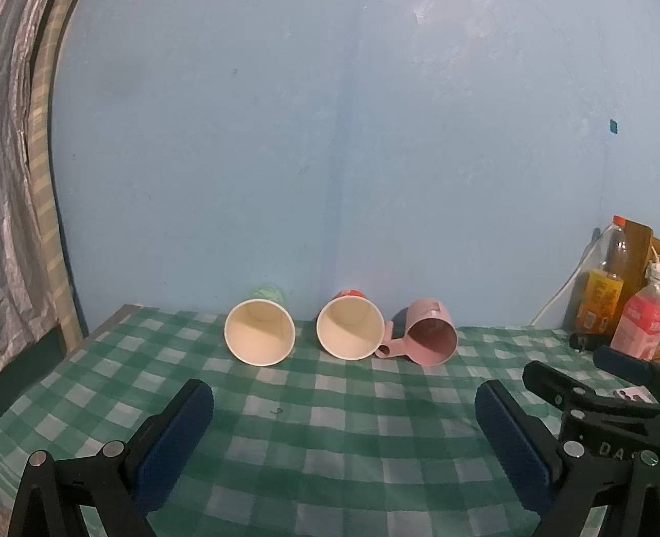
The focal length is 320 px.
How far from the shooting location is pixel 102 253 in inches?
18.39

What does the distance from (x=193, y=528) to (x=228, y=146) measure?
1.531ft

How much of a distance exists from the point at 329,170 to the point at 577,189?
48.7 centimetres

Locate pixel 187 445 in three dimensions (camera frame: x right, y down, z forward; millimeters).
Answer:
(-44, 53, 78)

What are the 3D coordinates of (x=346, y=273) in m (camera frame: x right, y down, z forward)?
(0.026, 0.008, 0.503)

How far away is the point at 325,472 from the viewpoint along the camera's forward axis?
23.1 cm

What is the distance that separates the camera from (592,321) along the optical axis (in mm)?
476

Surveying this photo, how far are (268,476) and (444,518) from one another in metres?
0.15

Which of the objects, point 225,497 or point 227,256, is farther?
point 227,256

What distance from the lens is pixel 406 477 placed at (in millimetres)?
227

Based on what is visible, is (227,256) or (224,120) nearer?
(224,120)

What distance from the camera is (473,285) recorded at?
520 mm

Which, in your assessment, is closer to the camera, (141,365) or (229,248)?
(141,365)

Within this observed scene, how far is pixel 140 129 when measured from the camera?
1.360ft

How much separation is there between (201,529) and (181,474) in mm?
56

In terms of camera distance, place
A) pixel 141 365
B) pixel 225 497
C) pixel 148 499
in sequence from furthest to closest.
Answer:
pixel 141 365, pixel 225 497, pixel 148 499

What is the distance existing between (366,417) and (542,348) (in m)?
0.39

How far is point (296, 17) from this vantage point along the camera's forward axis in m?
0.38

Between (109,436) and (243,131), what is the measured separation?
428 mm

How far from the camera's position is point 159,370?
33.2 centimetres

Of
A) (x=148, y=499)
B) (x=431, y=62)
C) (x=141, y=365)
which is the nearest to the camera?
(x=148, y=499)

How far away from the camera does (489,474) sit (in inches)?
8.77

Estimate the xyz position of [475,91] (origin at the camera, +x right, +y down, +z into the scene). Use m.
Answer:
(0.233, -0.293, 0.420)
